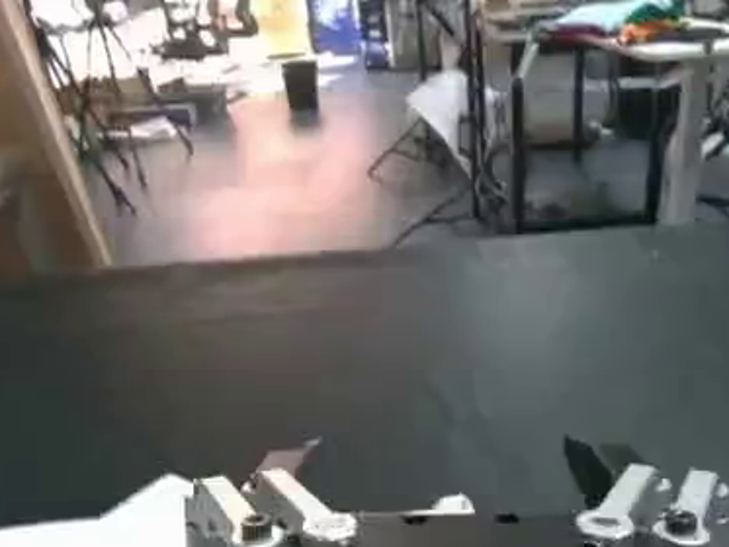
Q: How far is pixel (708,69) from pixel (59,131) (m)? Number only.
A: 1.41
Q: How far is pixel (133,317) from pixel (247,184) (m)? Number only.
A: 3.38
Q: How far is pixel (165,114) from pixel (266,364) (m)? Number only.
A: 5.18
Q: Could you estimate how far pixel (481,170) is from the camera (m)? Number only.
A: 2.44
